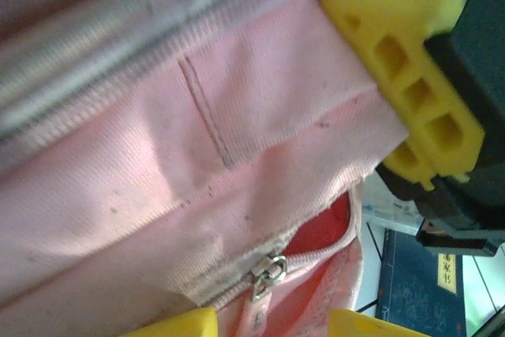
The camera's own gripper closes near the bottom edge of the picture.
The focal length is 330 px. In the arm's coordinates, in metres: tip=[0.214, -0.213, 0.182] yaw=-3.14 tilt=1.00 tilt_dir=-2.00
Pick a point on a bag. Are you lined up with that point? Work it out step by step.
Bag: pixel (193, 179)
Where the gripper would land, going straight down: (244, 326)
Error right in the image ≈ -0.030 m
Error up in the image ≈ 0.033 m
Image right, in the arm's axes = (cos(yaw), sin(yaw)) = (cos(-3.14), sin(-3.14)) = (-1.000, -0.002)
Image up, in the arm's axes = (-sin(yaw), cos(yaw)) = (0.002, -1.000)
Move = error right × image right + error up × image up = -0.030 × (-1.000, -0.002) + 0.033 × (0.002, -1.000) = (0.030, -0.033) m
Target = tip + move = (0.214, -0.213) + (0.030, -0.033) = (0.244, -0.246) m
Distance to move = √(0.030² + (-0.033)²) = 0.045 m
Lined up (within 0.02 m)? 0.045 ≥ 0.02, so no
